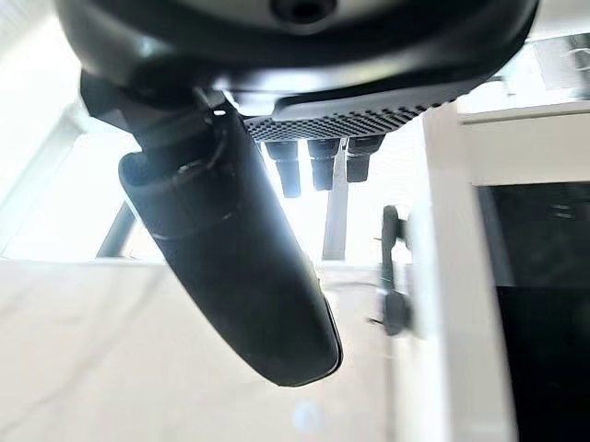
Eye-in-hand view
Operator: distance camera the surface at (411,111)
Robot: Somewhere near 0.067 m.
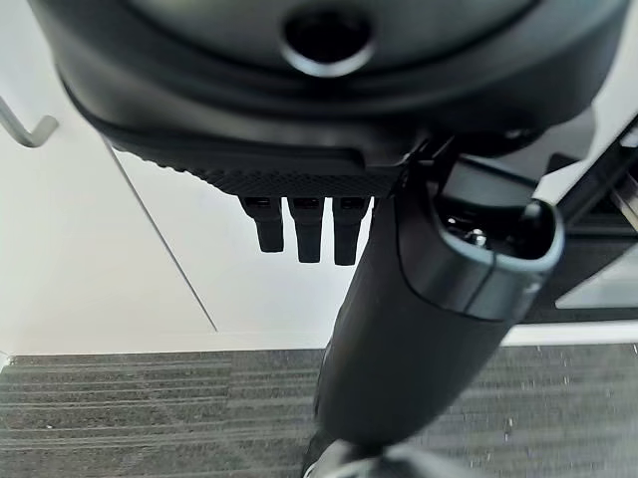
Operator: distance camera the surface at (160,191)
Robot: Somewhere near 0.307 m.
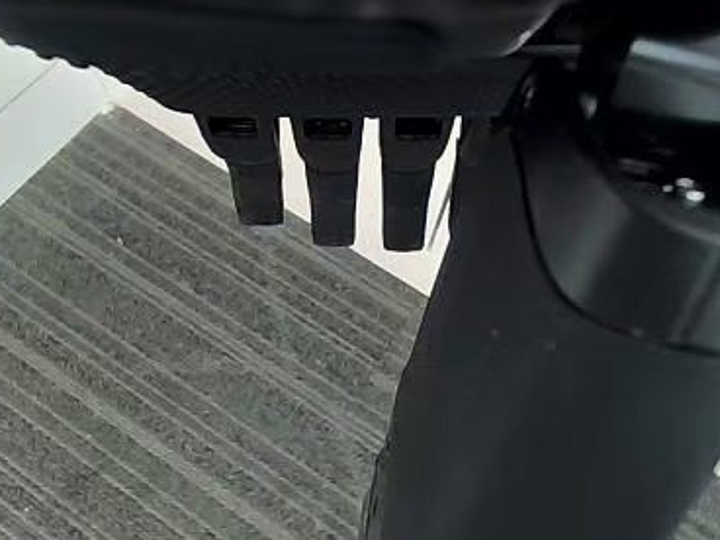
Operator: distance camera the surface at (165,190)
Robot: Somewhere near 0.653 m.
